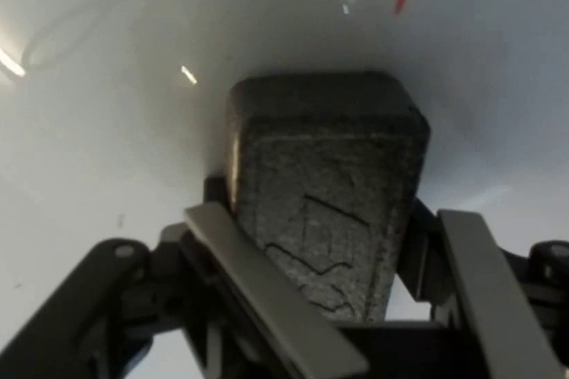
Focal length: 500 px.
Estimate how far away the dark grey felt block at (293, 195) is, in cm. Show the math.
Actual size ≈ 4.8 cm
Edge pixels: (229, 194), (413, 197)
Size in pixels = sqrt((413 - 229)^2 + (197 - 194)^2) = 184 px
Depth = focal length * actual size / size in pixels = 500 * 4.8 / 184 = 13.0 cm
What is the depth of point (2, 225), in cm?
17.7
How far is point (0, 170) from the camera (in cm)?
16.6
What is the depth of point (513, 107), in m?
0.157
